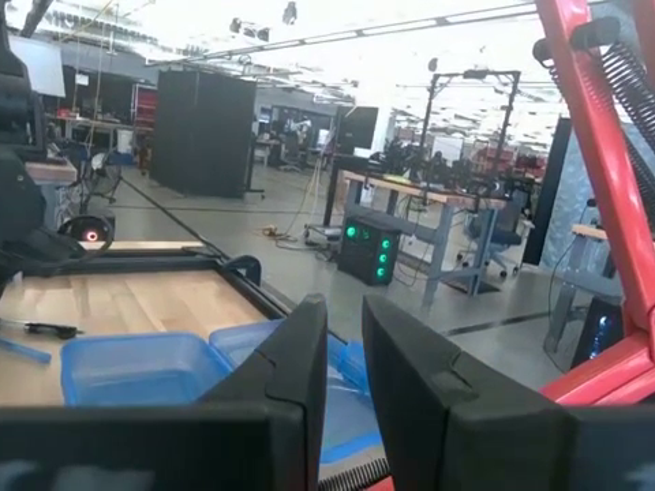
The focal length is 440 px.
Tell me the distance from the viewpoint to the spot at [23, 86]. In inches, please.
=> From the viewpoint of this photo, the spot at [23, 86] is 16.7 inches away.
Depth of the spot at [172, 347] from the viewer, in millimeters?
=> The estimated depth of the spot at [172, 347] from the camera is 470 millimeters.
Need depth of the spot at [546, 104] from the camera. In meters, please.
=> From the lens, the spot at [546, 104] is about 4.432 meters away.
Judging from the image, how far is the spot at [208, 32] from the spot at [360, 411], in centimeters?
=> Measured point to point, the spot at [208, 32] and the spot at [360, 411] are 515.7 centimeters apart.
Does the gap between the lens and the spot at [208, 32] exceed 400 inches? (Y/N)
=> N
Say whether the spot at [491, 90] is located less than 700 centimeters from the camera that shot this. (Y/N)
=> Y
